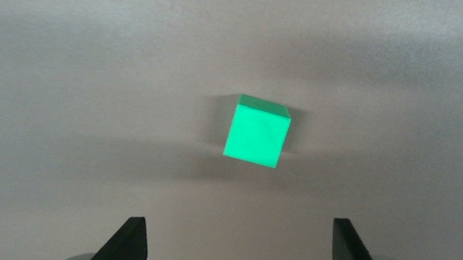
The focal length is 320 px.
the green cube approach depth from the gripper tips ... 5 centimetres
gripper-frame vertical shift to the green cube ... 4 centimetres up
